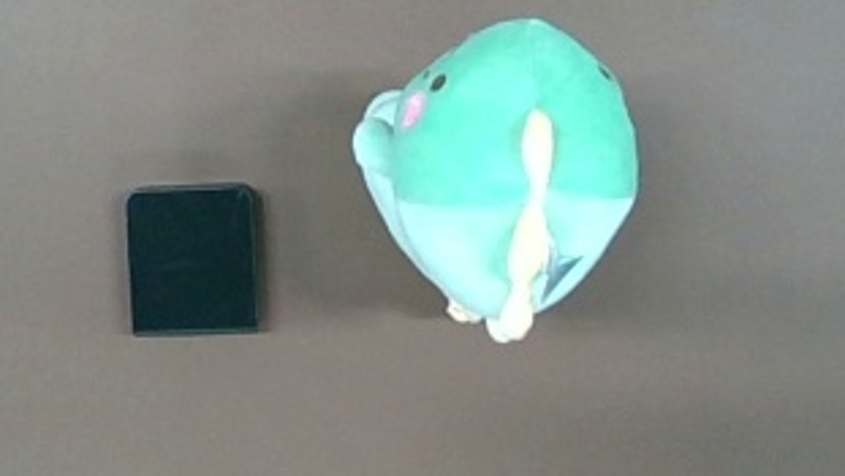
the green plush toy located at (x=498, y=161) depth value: 41 centimeters
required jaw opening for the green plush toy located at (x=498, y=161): 11 centimeters
